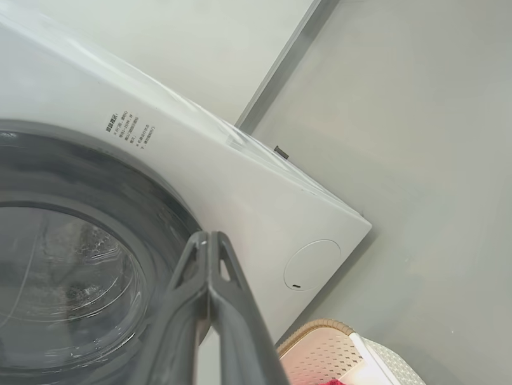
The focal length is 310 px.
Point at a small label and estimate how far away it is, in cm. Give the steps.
Pixel: (133, 131)
Edges: (111, 117), (149, 140)
Size in the image = sqrt((149 - 111)^2 + (140 - 117)^2) = 44 px
Real size: about 4.8 cm
Depth = focal length * real size / size in the image = 310 * 4.8 / 44 = 33.8 cm
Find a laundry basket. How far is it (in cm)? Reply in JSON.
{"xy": [324, 352], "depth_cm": 45.1}
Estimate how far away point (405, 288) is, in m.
0.485
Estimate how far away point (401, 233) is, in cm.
52.3
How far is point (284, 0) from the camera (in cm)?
85.3
